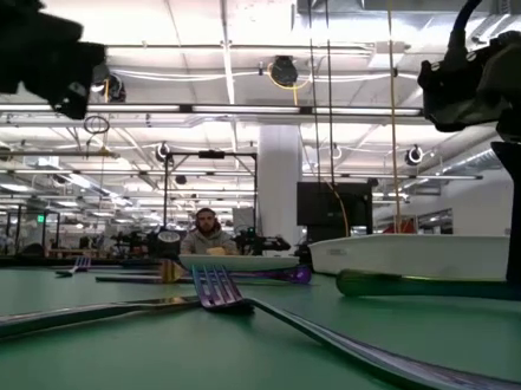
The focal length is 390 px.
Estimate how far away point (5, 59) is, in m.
0.278
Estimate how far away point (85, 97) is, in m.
0.390
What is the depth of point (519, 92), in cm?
14.8
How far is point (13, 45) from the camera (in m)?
0.271
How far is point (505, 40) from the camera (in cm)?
15.5
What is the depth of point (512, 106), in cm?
23.4
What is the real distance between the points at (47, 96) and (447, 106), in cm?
30.9
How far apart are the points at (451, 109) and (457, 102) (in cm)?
1.2
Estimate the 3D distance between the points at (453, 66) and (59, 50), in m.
0.290
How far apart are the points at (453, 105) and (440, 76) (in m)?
0.026
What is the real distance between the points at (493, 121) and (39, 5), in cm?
38.7
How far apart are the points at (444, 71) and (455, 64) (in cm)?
0.6
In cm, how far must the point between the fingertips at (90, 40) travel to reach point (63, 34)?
2.0
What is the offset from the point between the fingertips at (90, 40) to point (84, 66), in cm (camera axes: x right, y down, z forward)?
-1.2, 1.2, 2.0
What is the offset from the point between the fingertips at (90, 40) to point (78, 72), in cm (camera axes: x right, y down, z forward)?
-1.9, 1.5, 2.4
